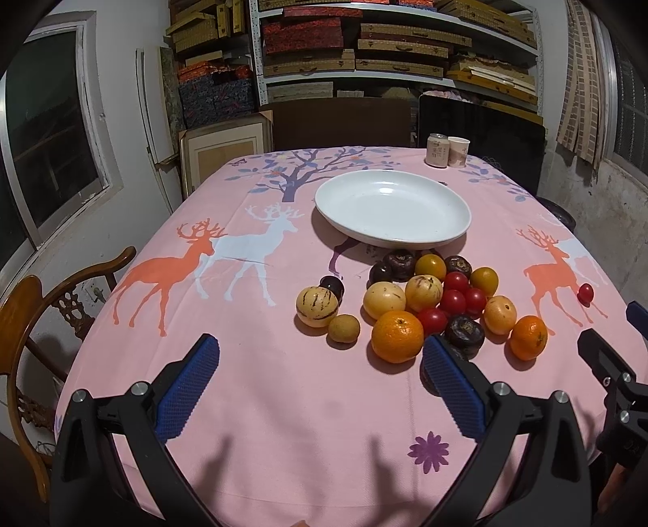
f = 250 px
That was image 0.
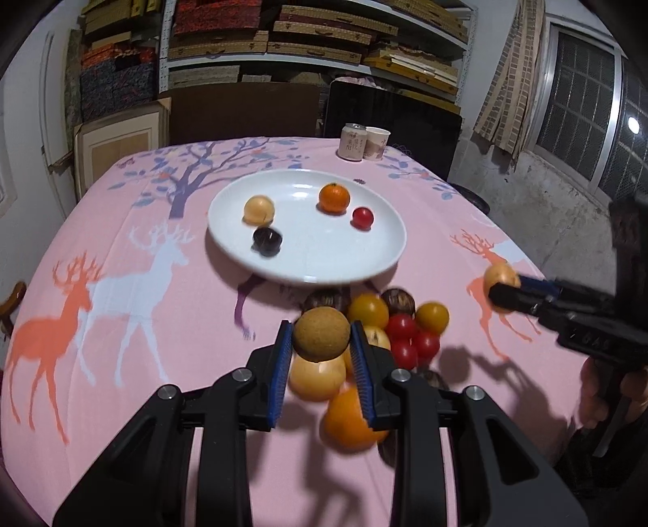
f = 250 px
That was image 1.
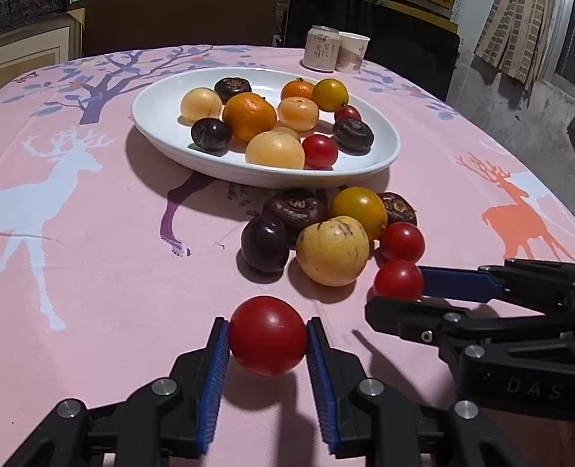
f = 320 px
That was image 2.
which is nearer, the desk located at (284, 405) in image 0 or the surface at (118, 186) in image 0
the desk located at (284, 405) in image 0
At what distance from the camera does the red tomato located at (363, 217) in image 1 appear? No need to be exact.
338 mm
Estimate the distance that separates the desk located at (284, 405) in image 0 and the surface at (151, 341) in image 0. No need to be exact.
164 mm
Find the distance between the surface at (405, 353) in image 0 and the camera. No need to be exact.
189 mm
